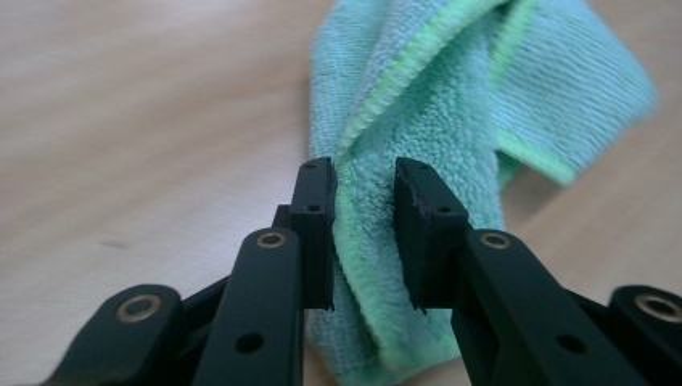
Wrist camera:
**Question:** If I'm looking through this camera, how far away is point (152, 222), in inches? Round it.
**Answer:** Close to 4 in.

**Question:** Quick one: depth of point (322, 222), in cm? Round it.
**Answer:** It's about 8 cm away.

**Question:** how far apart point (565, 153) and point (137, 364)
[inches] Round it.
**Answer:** The distance is about 5 in.

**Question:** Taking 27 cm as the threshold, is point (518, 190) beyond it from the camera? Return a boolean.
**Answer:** False

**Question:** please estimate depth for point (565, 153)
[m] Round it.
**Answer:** Close to 0.11 m.

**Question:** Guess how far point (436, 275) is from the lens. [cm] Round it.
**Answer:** Roughly 8 cm from the viewpoint.

